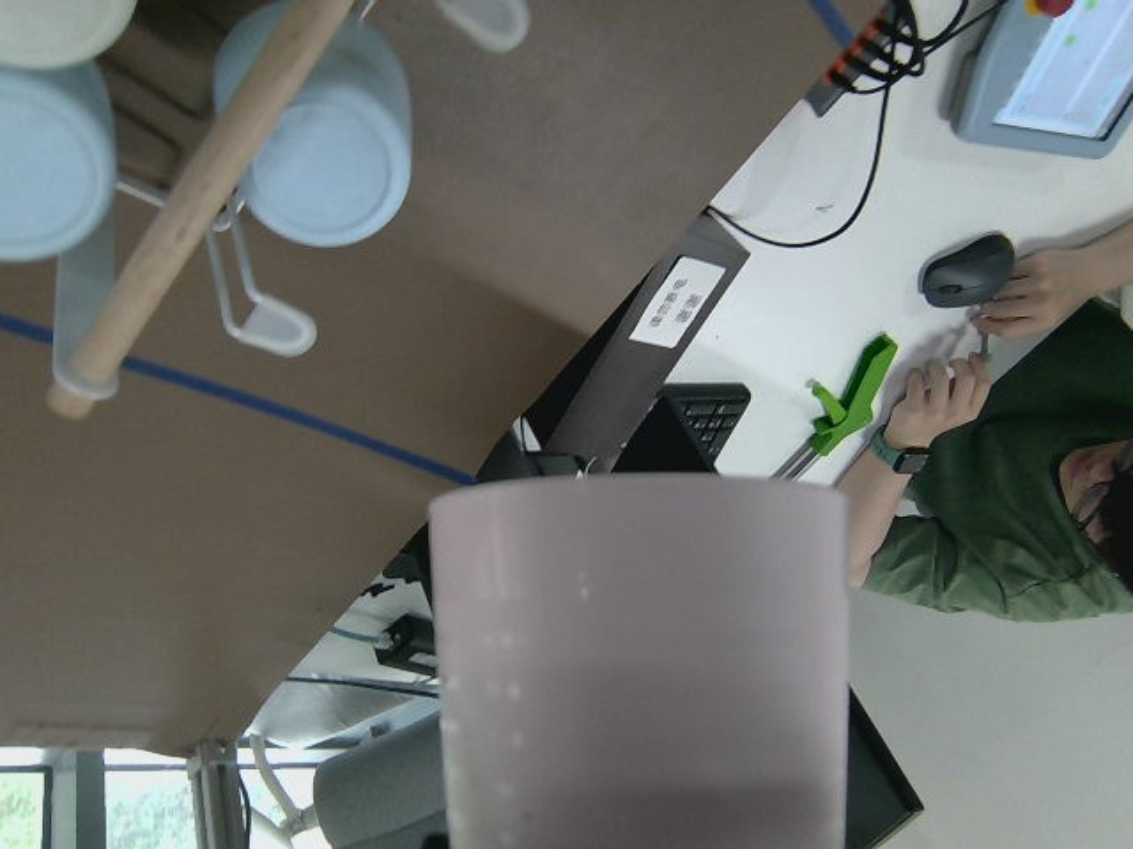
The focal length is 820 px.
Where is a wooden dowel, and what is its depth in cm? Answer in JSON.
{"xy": [305, 30], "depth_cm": 22.0}
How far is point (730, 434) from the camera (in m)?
0.888
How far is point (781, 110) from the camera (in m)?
0.515
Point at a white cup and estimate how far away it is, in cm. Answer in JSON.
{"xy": [643, 627], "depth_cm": 10.9}
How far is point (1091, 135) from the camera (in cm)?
75.9
